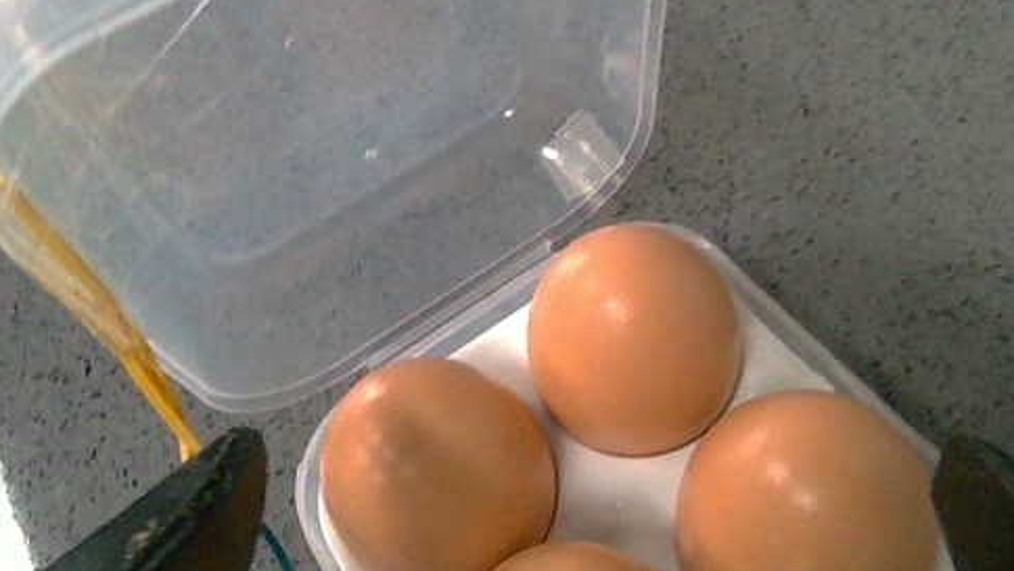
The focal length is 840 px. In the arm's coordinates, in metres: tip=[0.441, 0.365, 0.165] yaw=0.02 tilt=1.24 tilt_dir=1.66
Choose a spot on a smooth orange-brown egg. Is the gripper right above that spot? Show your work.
Smooth orange-brown egg: pixel (440, 488)
Spot straight below the gripper: (607, 552)
Offset right in the image ≈ -0.028 m
Offset up in the image ≈ 0.015 m
Image right, in the arm's axes = (cos(yaw), sin(yaw)) = (cos(0.02), sin(0.02)) = (1.000, 0.020)
Image up, in the arm's axes = (-sin(yaw), cos(yaw)) = (-0.020, 1.000)
Move = offset right × image right + offset up × image up = -0.028 × (1.000, 0.020) + 0.015 × (-0.020, 1.000) = (-0.028, 0.014) m
New position = tip + move = (0.441, 0.365) + (-0.028, 0.014) = (0.413, 0.379) m
Length of the move = √((-0.028)² + 0.014²) = 0.031 m
Lined up (within 0.02 m)? 0.031 ≥ 0.02, so no
